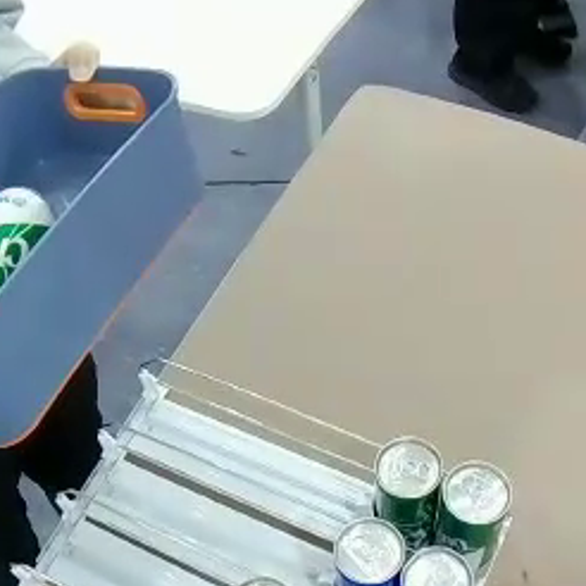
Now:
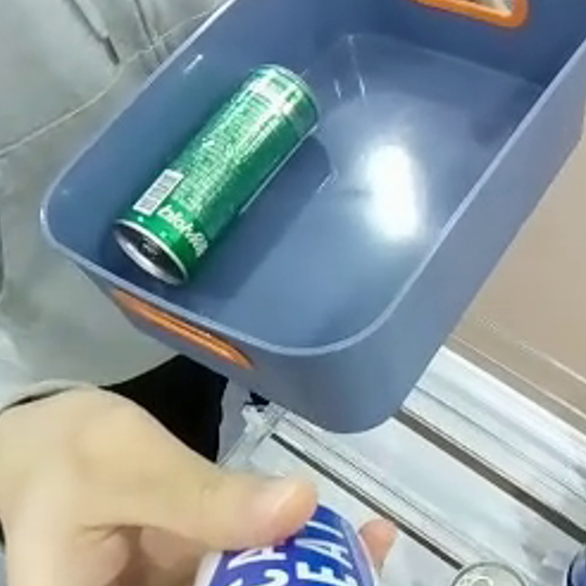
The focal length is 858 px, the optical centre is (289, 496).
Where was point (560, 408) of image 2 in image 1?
[323, 456]
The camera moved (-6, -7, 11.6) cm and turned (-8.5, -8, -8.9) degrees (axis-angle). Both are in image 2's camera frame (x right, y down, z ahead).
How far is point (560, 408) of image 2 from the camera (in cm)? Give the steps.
In image 1: (323, 456)
Lens distortion: too large to triangulate
Depth ≈ 66.2 cm
